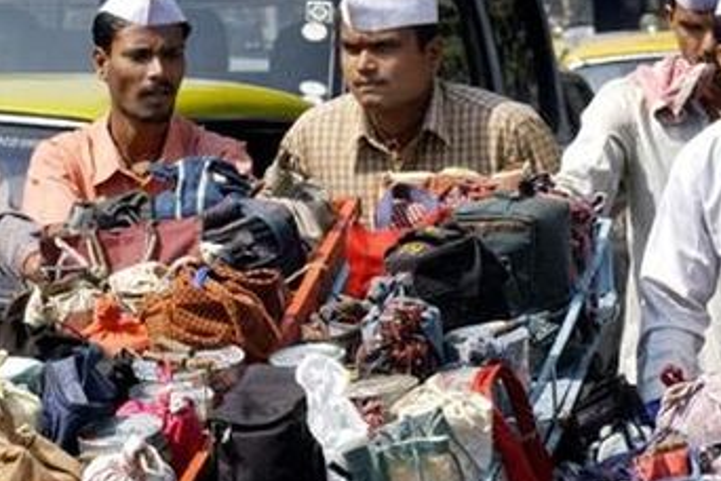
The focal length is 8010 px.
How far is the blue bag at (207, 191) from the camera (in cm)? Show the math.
Opposite edges: (150, 200), (253, 183)
Physical size ≈ 21.2 cm
Size in pixels = sqrt((253 - 150)^2 + (200 - 183)^2) = 104 px
Distance = focal length * physical size / size in pixels = 8010 * 21.2 / 104 = 1632.8 cm
